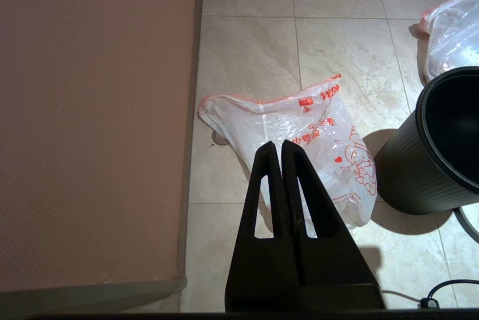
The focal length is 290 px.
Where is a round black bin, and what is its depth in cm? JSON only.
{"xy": [470, 163], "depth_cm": 65.2}
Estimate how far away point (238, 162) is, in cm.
73.6
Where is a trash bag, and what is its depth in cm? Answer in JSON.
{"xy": [304, 118], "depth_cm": 75.8}
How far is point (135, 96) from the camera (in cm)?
39.5
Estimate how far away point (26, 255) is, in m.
0.207
